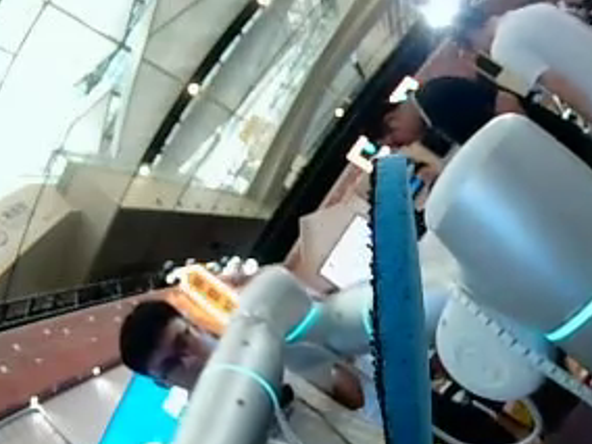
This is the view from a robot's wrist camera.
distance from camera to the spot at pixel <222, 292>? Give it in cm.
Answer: 520.9 cm
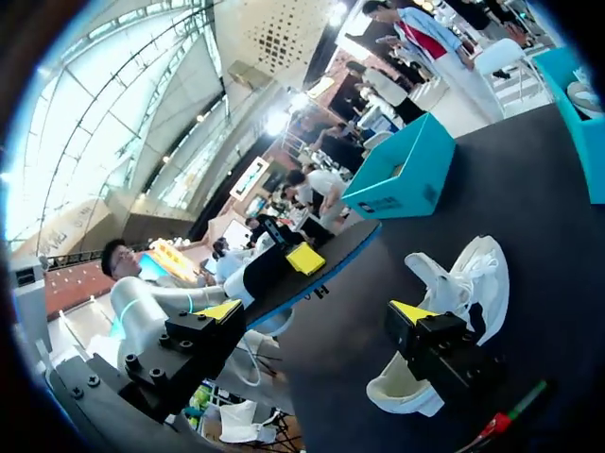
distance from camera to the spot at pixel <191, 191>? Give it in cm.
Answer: 576.0 cm
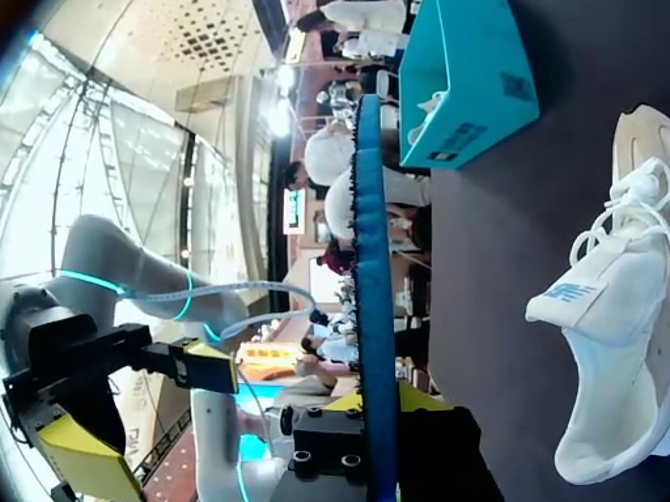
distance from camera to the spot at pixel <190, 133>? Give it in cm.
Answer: 534.2 cm
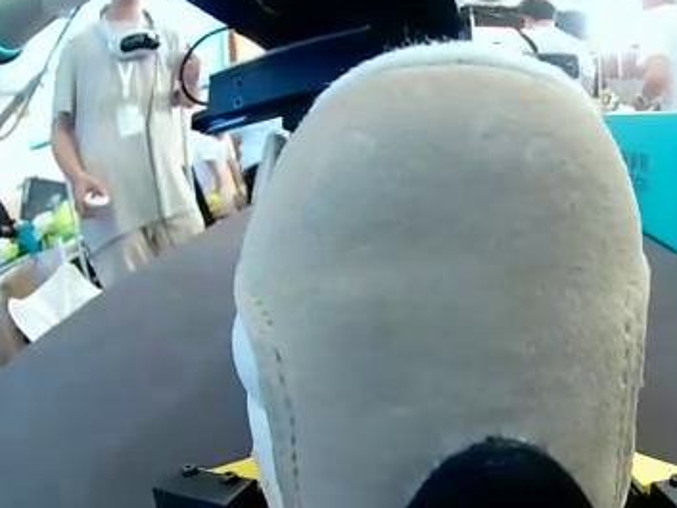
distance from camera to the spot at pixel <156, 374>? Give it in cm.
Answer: 22.8 cm
